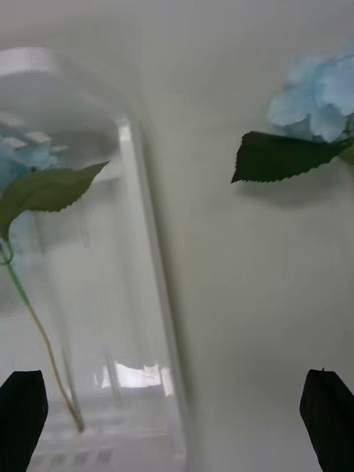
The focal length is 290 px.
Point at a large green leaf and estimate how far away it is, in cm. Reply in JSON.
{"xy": [256, 156], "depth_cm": 25.0}
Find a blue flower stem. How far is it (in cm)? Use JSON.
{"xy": [79, 423], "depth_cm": 31.5}
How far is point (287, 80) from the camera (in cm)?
27.1
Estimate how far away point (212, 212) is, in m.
0.29
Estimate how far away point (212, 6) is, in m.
0.27
